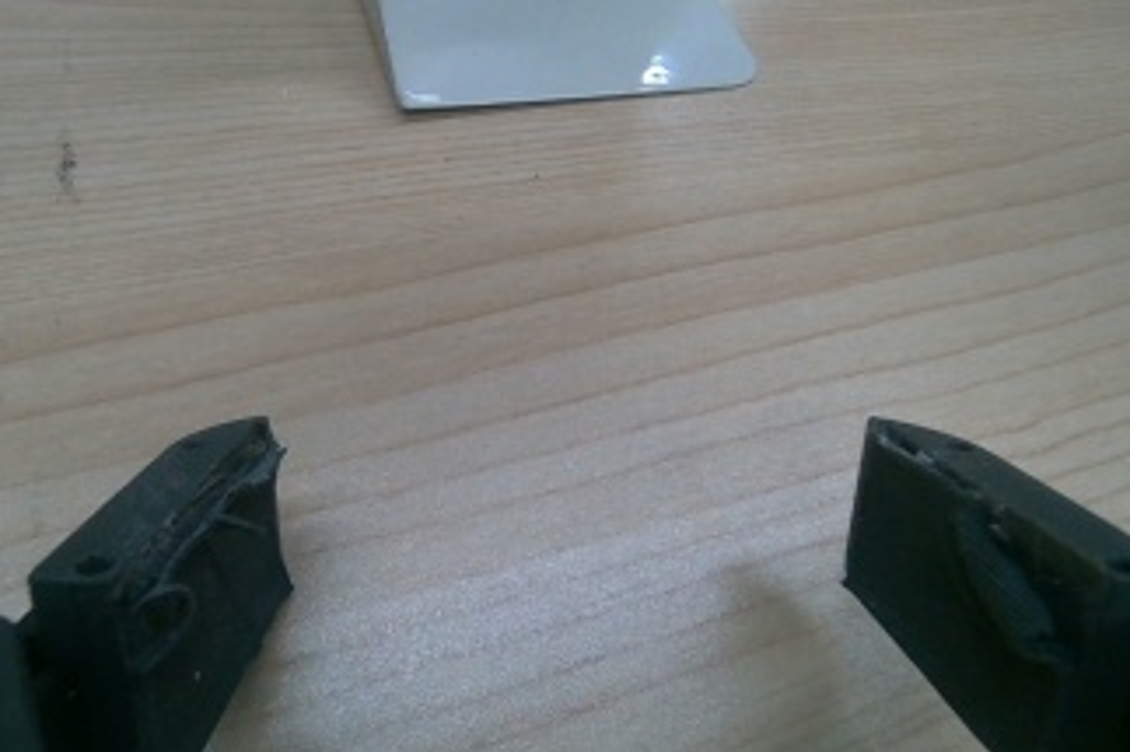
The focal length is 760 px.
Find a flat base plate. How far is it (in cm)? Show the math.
Location: (558, 50)
Opposite edges: (386, 55), (753, 55)
Apparent size = 753 - 386 = 367 px
Real size: about 8.4 cm
Distance = focal length * real size / apparent size = 760 * 8.4 / 367 = 17.4 cm
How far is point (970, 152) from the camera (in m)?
0.166
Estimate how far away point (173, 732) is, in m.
0.069
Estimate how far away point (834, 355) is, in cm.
13.5
